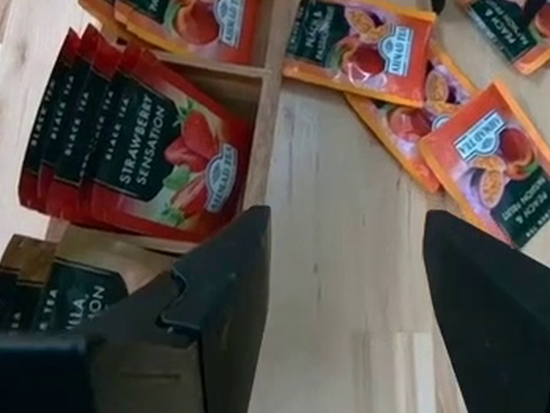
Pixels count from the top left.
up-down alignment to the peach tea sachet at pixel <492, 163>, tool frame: 4.4 cm down
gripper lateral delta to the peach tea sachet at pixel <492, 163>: 8.3 cm to the right
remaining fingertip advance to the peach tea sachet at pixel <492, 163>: 15.2 cm
